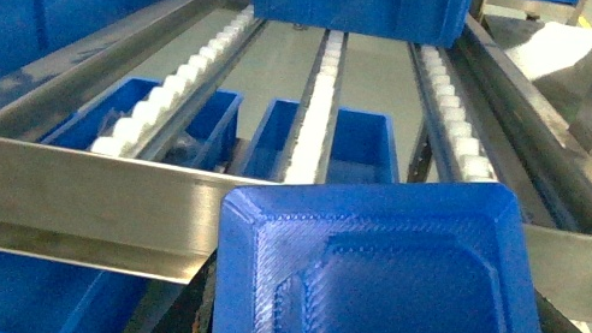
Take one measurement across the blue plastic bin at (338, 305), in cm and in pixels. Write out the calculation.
Actual size ~ 4.5 cm
Endpoints: (214, 305), (534, 305)
Apparent size = 534 - 214 = 320 px
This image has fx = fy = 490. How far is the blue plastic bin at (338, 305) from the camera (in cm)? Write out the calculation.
Depth = focal length * actual size / apparent size = 490 * 4.5 / 320 = 6.9 cm
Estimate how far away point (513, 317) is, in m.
0.067
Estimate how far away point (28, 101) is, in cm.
38.0
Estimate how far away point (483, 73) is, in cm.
65.4
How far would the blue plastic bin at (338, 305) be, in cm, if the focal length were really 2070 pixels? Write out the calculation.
Depth = focal length * actual size / apparent size = 2070 * 4.5 / 320 = 29.1 cm
